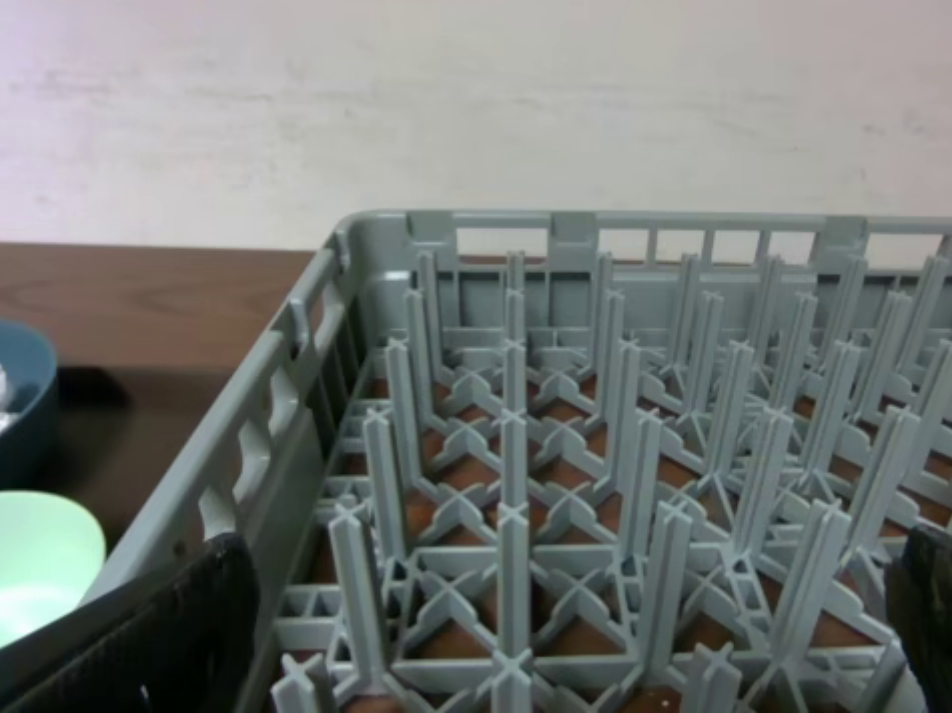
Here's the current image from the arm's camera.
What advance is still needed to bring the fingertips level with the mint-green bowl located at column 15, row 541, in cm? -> 13.3 centimeters
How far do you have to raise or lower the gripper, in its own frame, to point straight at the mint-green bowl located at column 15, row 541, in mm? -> down 110 millimeters
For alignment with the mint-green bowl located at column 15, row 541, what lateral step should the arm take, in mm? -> left 225 millimeters
